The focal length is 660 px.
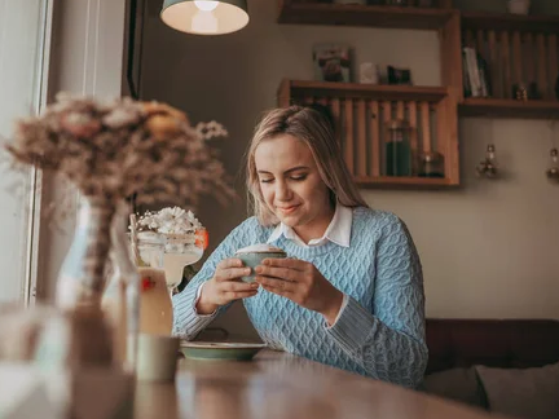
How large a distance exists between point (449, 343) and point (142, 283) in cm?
238

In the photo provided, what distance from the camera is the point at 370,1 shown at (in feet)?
11.9

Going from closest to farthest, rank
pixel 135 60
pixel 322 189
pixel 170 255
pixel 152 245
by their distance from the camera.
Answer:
pixel 152 245
pixel 170 255
pixel 322 189
pixel 135 60

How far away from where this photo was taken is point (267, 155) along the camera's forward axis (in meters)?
1.85

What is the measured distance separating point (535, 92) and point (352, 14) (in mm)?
1089

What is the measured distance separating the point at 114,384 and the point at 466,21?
135 inches

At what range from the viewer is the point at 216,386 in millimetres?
963

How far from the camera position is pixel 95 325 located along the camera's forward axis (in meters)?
0.57

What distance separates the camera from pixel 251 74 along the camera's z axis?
11.7 feet

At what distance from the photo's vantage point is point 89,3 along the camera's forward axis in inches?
83.7

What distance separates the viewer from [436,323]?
3.20 metres

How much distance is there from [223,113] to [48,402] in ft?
10.2

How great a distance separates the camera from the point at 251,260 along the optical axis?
1.37 metres

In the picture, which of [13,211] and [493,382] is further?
[493,382]

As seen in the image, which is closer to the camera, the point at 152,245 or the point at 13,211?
the point at 152,245

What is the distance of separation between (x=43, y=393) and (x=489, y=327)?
301cm

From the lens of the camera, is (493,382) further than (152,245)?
Yes

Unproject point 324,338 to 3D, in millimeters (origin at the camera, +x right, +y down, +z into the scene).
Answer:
(116, 338, 1761)

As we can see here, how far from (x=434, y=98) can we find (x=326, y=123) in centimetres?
175

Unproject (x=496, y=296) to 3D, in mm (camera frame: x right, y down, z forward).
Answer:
(1148, 463, 3606)

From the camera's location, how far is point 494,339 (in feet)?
10.6

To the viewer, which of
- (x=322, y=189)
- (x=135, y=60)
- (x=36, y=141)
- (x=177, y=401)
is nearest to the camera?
(x=36, y=141)

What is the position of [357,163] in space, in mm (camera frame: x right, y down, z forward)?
(406, -240, 3481)
